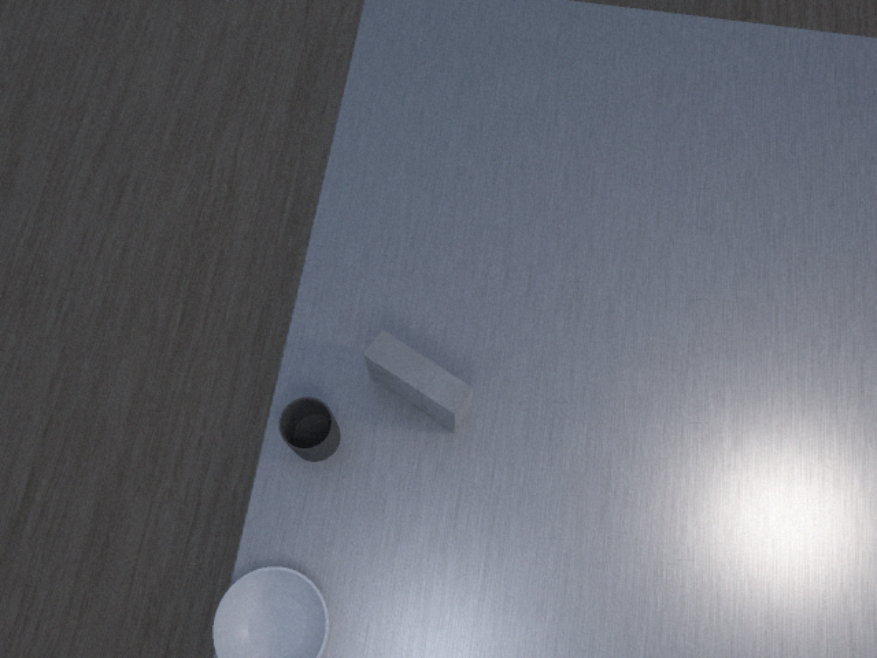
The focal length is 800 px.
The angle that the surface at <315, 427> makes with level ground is 0°.
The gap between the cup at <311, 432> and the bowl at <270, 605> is 4.6 inches.
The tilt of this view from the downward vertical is 20°.
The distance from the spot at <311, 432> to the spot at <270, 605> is 7.4 inches.
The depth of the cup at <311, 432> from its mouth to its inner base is 2.7 inches.
